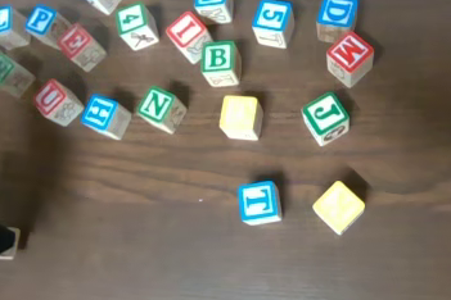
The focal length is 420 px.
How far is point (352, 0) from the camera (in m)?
0.364
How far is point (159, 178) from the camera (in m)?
0.397
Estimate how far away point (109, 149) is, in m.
0.415
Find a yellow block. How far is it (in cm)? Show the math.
Position in the image: (339, 207)
Edges: (325, 193), (353, 221)
Apparent span = sqrt((353 - 325)^2 + (221 - 193)^2) = 40 px
Actual span: about 3.1 cm
Depth = focal length * actual span / apparent span = 420 * 3.1 / 40 = 32.5 cm
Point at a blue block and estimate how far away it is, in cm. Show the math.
Position in the image: (261, 201)
Edges: (255, 183), (262, 223)
Apparent span = sqrt((262 - 255)^2 + (223 - 183)^2) = 41 px
Actual span: about 3.4 cm
Depth = focal length * actual span / apparent span = 420 * 3.4 / 41 = 34.8 cm
